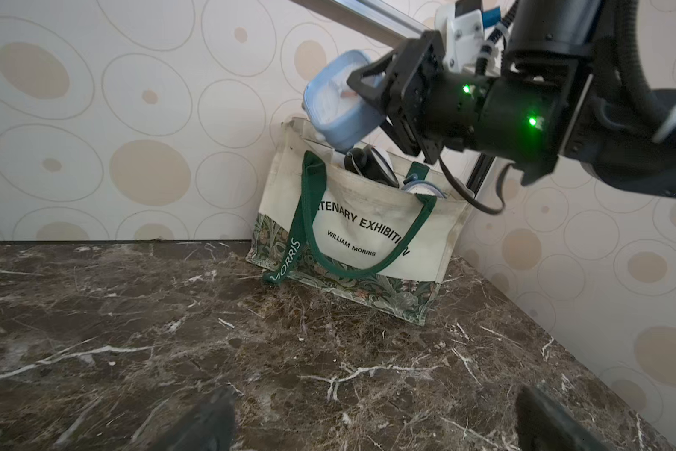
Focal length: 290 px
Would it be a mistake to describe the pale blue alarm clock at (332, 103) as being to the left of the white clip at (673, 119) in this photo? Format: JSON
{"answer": "no"}
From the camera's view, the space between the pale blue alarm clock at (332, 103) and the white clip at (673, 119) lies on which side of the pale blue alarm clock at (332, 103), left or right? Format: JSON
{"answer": "right"}
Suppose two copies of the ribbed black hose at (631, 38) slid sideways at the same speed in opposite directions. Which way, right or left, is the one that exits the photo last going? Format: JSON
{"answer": "left"}
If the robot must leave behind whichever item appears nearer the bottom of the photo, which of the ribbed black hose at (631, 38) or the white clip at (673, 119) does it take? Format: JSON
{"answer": "the ribbed black hose"}
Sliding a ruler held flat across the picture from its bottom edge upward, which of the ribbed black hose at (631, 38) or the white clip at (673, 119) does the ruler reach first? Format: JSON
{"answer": "the white clip"}
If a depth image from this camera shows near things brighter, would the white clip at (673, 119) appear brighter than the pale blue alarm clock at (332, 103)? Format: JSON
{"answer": "yes"}
